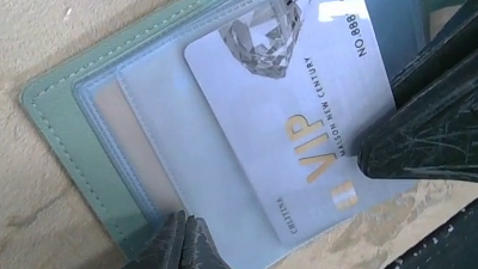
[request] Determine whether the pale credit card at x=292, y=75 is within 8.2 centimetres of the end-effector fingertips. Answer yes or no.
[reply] yes
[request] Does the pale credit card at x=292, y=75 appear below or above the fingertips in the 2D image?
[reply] above
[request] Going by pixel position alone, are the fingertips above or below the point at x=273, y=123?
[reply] below
